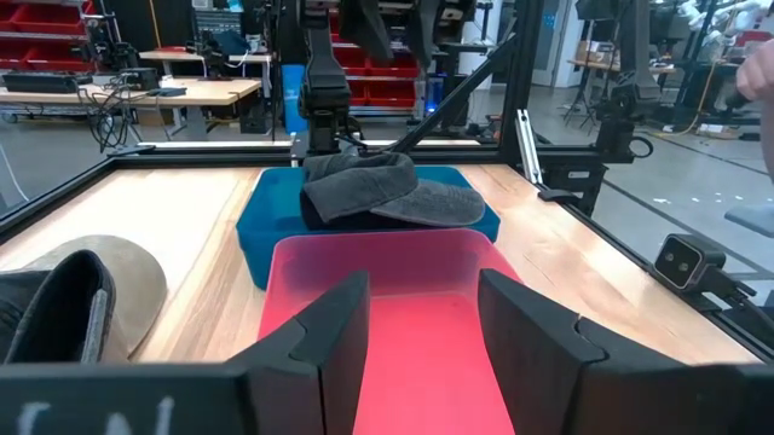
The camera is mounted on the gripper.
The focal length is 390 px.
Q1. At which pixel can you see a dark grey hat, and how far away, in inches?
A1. (387, 195), 15 inches

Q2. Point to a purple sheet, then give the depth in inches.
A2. I can't answer that: there isn't a purple sheet in the photo.

